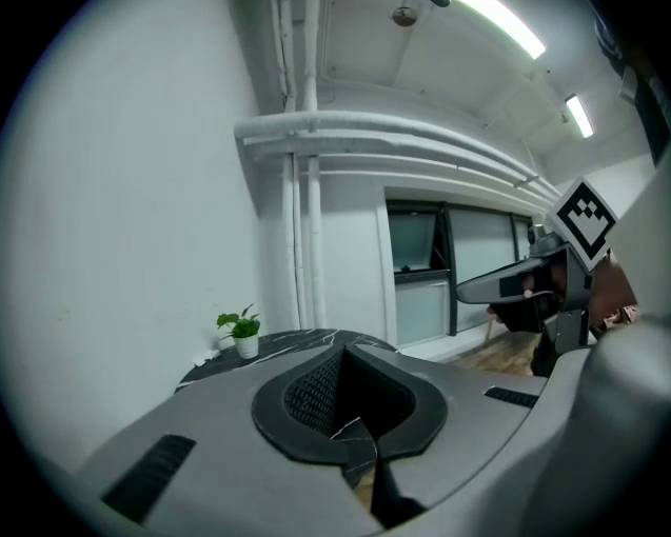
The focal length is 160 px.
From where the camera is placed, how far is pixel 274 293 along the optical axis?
1238mm

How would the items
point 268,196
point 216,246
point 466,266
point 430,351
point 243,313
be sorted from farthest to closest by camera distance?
point 466,266
point 430,351
point 268,196
point 216,246
point 243,313

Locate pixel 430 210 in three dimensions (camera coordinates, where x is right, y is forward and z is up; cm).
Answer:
(110.7, 163.7, 68.7)

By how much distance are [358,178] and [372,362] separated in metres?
1.514

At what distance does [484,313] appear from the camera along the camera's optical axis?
167.2 cm

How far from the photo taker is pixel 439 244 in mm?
1759

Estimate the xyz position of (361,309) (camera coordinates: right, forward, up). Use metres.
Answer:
(0.218, 1.291, -0.338)

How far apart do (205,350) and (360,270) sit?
1133 millimetres

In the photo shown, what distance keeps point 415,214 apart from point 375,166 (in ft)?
2.379

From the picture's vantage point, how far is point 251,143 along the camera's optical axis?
36.13 inches

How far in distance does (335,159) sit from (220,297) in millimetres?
1348

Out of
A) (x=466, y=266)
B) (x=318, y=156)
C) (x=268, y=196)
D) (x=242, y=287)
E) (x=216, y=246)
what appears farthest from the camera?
(x=466, y=266)

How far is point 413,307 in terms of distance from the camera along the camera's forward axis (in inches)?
65.23

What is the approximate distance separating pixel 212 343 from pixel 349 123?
1.450 meters

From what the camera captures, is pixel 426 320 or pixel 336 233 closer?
pixel 336 233

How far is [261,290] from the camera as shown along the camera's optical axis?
1.226 metres

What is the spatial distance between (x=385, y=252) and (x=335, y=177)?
792mm

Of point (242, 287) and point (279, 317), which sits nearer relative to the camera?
point (242, 287)

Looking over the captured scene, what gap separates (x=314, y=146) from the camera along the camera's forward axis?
99.4 cm

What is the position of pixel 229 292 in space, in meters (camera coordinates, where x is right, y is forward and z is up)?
(-0.591, 0.790, -0.132)

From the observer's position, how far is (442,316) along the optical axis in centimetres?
168.7

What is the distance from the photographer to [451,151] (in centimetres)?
102.3
